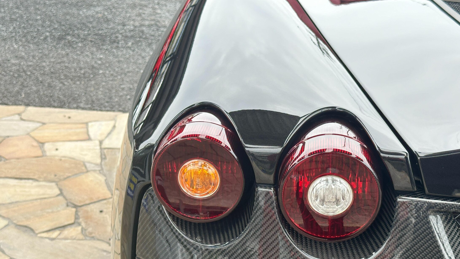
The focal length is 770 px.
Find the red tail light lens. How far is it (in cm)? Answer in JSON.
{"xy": [330, 184], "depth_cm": 117.9}
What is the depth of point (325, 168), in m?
1.171
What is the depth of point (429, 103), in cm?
119.1
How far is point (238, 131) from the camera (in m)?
1.197
